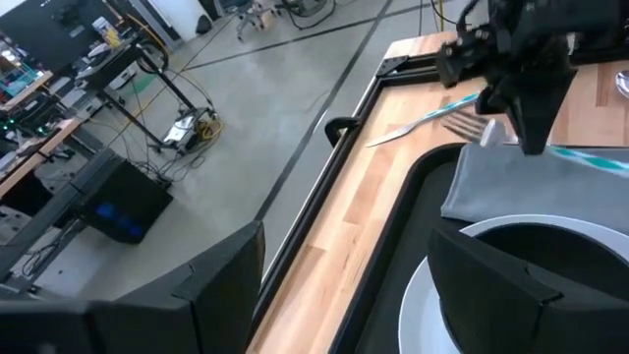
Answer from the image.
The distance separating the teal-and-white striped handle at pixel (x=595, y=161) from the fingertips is 0.42 m.
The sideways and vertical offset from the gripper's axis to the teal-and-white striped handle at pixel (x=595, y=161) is 0.32 m right and 0.05 m down.
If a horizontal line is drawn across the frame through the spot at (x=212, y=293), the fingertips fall above it.
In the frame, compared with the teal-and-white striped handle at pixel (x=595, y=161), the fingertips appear lower.
